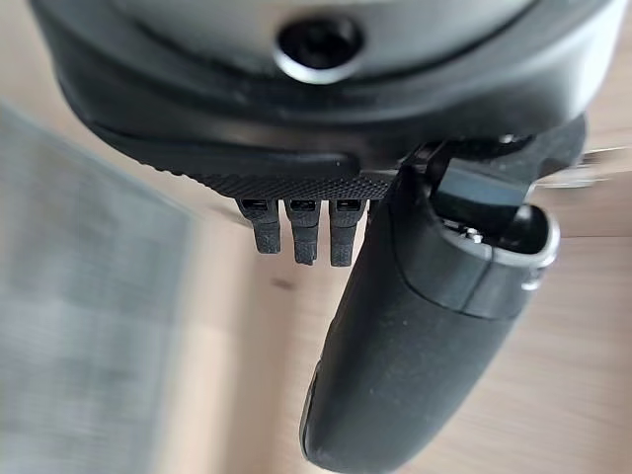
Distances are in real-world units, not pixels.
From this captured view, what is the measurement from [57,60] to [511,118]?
7.4 cm

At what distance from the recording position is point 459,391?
0.216 ft

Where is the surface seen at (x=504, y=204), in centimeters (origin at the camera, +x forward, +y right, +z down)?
(5.7, 3.3, -0.8)

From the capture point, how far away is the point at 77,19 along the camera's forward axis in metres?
0.039

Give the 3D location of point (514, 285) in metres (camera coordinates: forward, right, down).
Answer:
(0.054, 0.033, 0.007)

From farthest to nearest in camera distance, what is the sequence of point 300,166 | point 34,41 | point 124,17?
point 34,41 → point 300,166 → point 124,17

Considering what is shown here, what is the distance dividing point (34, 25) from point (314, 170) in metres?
0.445

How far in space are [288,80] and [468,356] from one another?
61 millimetres

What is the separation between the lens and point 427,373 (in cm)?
6.3

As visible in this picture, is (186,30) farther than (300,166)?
No

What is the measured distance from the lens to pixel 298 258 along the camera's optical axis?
0.206 metres

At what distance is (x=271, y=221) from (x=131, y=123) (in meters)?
0.097

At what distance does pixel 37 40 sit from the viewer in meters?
0.320

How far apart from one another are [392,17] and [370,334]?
53 mm

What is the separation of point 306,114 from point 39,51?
1.587 feet

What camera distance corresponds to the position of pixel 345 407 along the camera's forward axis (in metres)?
0.074

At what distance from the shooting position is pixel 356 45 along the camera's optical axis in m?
0.043

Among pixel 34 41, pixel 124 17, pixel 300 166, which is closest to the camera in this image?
pixel 124 17

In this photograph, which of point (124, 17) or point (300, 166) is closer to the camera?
point (124, 17)

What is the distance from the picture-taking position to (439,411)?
68 millimetres

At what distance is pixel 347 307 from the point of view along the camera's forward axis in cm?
6.7

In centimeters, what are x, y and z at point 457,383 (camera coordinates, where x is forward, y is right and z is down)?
(6.4, 2.7, 2.9)
